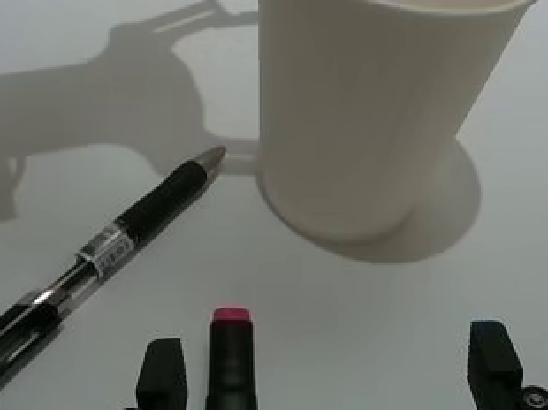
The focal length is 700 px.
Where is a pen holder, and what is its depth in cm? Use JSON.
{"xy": [386, 59], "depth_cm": 18.0}
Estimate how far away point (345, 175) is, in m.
0.22
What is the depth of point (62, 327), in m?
0.22
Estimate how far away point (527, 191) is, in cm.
29.7
